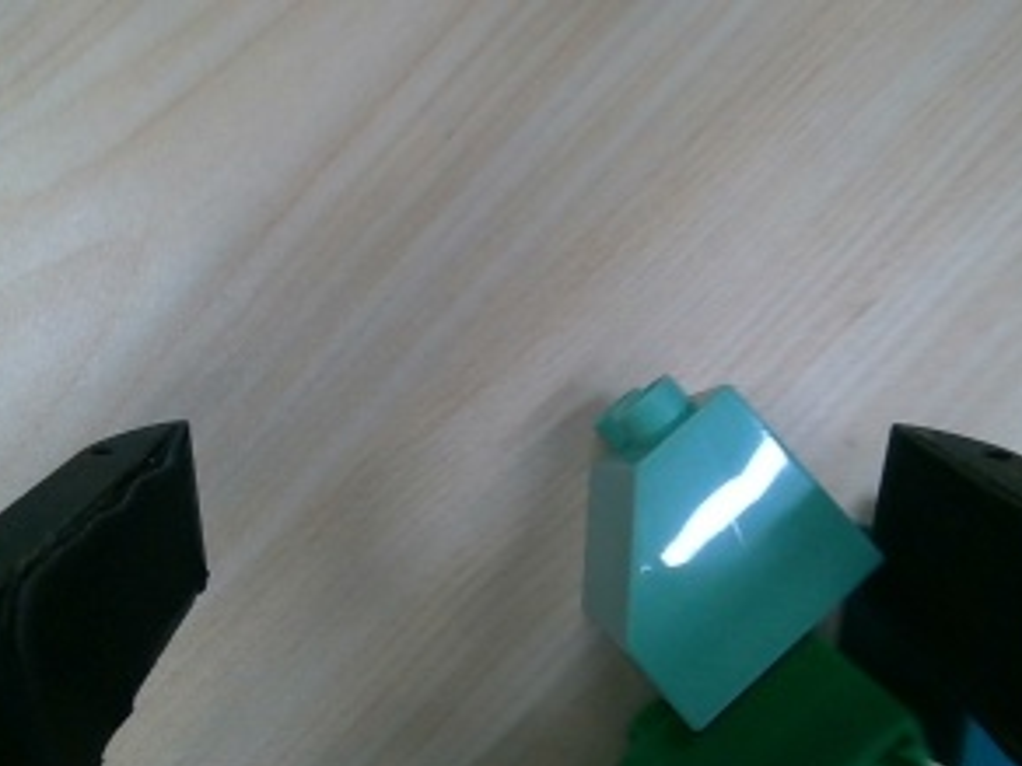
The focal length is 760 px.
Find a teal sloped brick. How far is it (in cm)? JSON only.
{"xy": [712, 561], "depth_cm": 9.2}
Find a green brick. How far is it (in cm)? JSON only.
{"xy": [771, 750], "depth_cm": 9.4}
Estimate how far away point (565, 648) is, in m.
0.122
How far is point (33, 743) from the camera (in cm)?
6.4
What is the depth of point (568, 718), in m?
0.122
